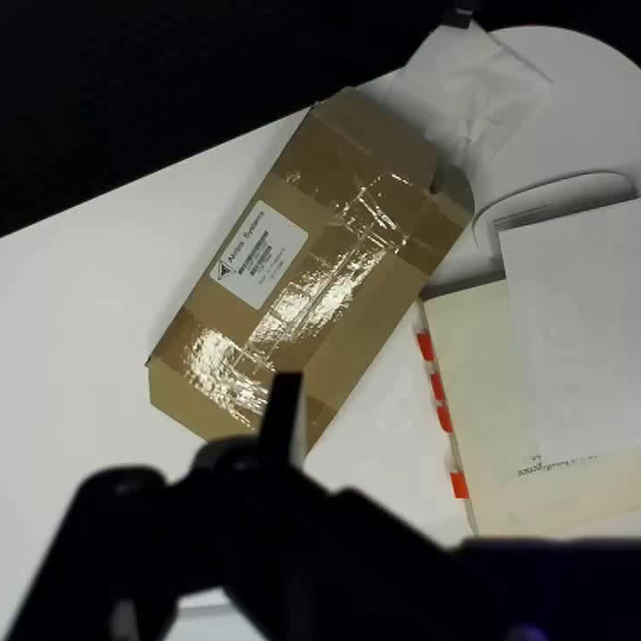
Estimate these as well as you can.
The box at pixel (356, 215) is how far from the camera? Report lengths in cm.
52.8 centimeters
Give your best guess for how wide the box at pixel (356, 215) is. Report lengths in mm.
156 millimeters
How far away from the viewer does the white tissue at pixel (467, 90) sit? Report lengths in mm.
570 millimeters
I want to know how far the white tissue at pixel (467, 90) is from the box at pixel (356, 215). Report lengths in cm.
15.7 centimeters
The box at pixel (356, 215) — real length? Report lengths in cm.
31.4 centimeters
